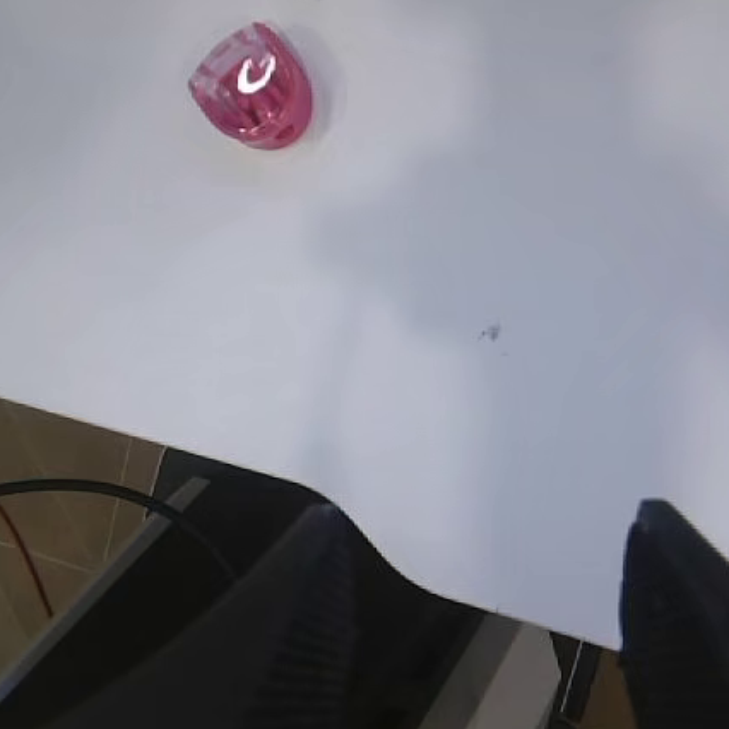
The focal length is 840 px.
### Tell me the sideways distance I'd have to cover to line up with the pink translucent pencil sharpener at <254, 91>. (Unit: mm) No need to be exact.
left 75 millimetres

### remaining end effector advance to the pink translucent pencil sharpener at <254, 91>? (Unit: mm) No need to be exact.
208 millimetres

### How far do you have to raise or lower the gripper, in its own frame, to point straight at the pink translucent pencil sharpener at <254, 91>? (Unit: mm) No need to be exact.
up 34 millimetres

